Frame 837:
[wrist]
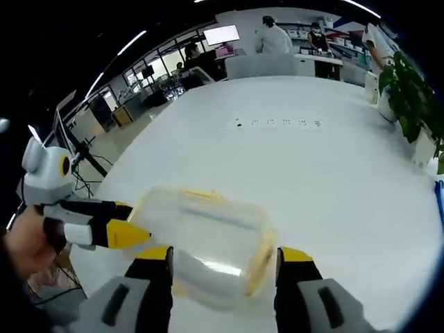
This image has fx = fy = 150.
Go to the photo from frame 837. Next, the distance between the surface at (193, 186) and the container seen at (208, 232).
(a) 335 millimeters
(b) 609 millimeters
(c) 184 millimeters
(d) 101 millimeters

d

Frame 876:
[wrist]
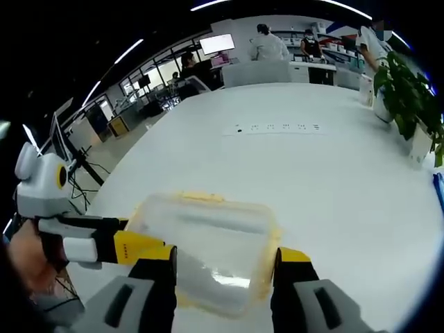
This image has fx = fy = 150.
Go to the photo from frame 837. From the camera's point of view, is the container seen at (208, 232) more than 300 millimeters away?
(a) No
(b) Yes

a

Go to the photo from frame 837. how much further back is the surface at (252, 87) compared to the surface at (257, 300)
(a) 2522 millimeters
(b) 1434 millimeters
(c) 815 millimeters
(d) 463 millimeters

d

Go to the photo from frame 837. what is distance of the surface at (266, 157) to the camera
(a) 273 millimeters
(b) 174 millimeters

a

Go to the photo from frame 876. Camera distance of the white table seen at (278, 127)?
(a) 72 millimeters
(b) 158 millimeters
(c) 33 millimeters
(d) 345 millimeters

d

